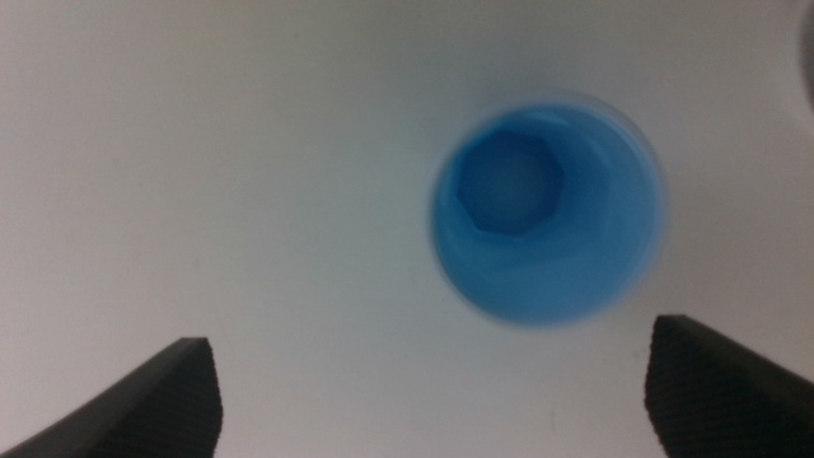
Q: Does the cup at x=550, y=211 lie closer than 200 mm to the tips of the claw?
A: yep
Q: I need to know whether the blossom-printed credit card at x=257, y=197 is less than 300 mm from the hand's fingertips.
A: blossom-printed credit card not found
